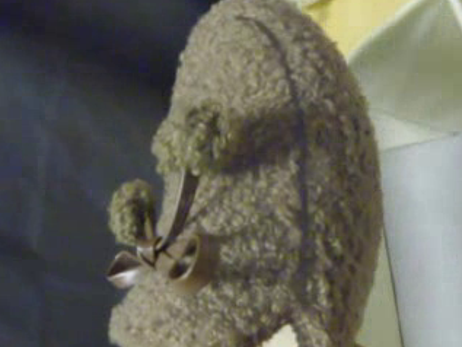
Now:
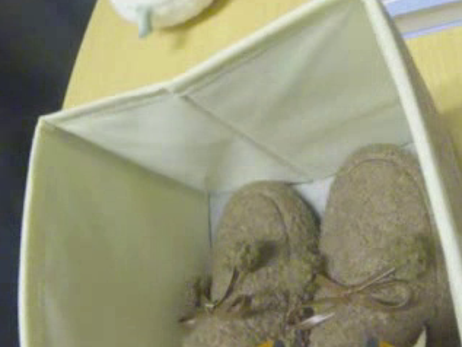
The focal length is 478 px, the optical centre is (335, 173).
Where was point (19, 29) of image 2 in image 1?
[172, 28]
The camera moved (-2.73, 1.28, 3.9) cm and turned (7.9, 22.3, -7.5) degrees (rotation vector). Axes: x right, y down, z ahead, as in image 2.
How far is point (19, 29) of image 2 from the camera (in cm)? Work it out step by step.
In image 1: (172, 28)
Lens distortion: too large to triangulate
Depth by eye ≈ 57.7 cm
